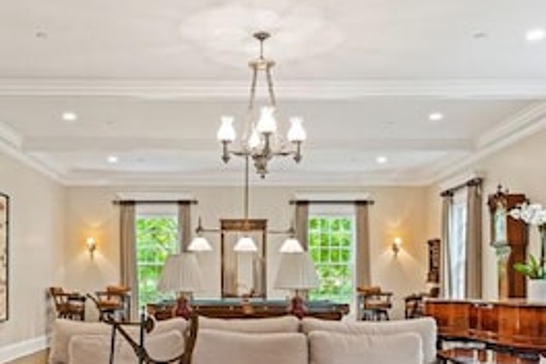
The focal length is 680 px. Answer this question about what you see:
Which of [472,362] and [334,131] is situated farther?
[334,131]

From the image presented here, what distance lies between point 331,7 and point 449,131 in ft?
14.7

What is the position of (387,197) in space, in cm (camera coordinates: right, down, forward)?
(197, 31, 1206)

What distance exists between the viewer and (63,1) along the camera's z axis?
14.8ft

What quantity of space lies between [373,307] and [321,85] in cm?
459

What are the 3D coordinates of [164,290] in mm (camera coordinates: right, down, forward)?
(-908, 908, 5585)

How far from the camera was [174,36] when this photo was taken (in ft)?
16.9

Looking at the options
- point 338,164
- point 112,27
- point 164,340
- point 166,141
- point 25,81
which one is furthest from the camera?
point 338,164

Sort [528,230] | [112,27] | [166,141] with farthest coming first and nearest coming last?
[166,141], [528,230], [112,27]

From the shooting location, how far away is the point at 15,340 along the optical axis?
8.69 metres

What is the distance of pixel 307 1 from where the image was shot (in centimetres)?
456

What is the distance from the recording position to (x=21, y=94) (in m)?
6.43

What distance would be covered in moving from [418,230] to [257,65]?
7.04 metres

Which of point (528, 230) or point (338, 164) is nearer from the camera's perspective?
point (528, 230)

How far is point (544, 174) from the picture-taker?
745 centimetres

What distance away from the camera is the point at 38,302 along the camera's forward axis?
9.88m

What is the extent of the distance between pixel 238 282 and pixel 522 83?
247 inches

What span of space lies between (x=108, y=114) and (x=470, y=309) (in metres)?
4.31

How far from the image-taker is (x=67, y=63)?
5.83 meters

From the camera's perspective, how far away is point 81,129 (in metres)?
8.36

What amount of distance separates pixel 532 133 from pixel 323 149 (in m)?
2.65

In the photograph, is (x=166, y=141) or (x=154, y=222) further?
(x=154, y=222)

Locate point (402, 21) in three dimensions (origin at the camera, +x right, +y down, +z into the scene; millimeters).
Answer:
(879, -1076, 4984)
